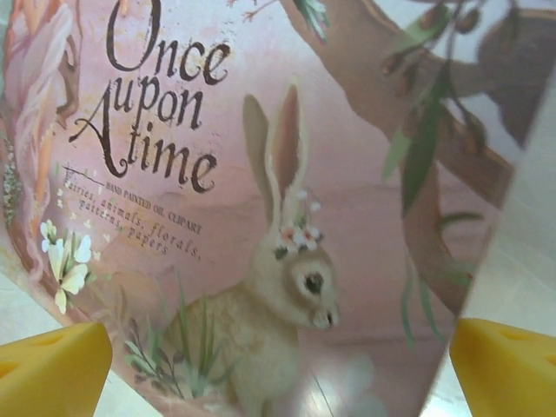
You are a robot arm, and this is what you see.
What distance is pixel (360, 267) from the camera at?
That's 6.9 centimetres.

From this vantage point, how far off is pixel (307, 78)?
Estimated at 7.5 centimetres.

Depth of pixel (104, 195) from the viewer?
Roughly 11.4 centimetres.

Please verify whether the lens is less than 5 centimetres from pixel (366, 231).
No.

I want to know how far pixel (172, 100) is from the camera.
9.7 centimetres or so.

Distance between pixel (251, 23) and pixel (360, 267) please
My estimate is 6.3 centimetres.

